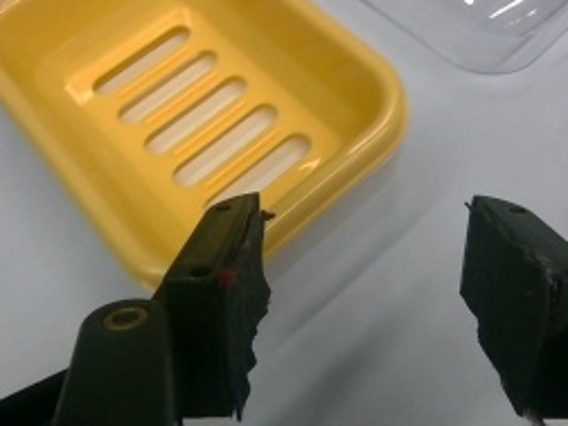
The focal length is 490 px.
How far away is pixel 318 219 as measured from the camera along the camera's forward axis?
163 mm

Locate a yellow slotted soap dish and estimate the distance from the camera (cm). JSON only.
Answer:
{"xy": [181, 107], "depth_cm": 17.9}

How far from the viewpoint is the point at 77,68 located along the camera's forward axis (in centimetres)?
18.7

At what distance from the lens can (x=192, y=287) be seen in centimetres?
7.4

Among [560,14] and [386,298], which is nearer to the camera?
[386,298]

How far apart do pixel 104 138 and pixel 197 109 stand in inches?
1.32

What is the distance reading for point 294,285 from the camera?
15.6 cm

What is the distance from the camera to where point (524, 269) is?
76mm

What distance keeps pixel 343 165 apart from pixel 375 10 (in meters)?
0.099

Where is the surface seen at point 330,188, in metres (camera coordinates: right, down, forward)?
(0.013, -0.007, 0.130)

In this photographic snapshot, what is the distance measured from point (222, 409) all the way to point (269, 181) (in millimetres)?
97

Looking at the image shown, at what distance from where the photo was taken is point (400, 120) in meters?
0.136

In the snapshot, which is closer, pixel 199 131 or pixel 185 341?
pixel 185 341

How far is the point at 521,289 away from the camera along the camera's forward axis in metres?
0.077

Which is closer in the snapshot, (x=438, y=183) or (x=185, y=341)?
(x=185, y=341)

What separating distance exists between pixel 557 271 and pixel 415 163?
0.101m

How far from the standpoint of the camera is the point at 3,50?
0.555 feet

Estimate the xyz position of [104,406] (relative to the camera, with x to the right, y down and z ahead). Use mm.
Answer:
(-20, 22, 56)
